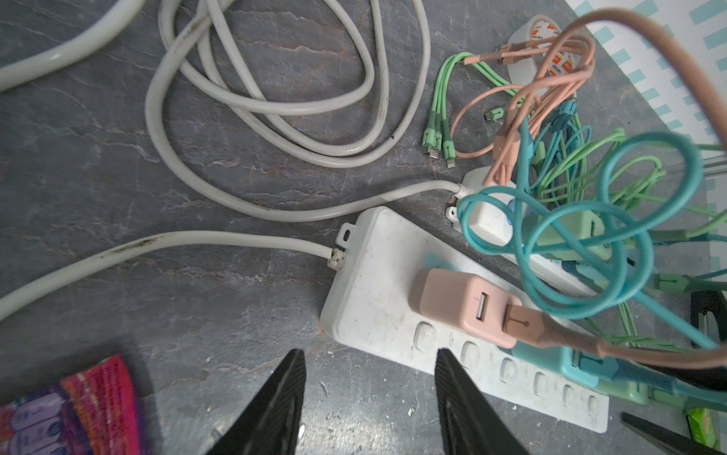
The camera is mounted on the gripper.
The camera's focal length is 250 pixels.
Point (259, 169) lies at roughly 6 in from the camera.
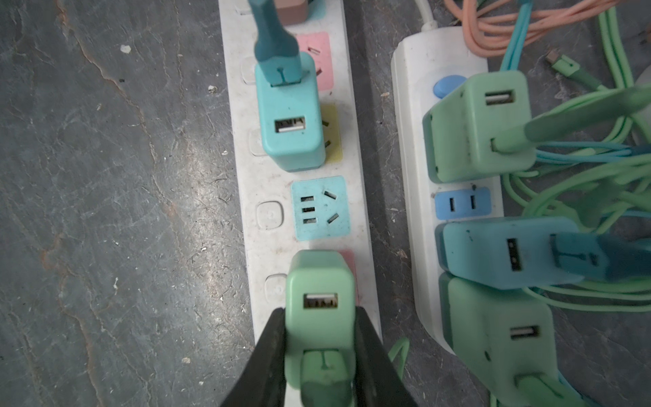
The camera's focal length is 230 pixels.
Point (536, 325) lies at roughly 4 in from the camera.
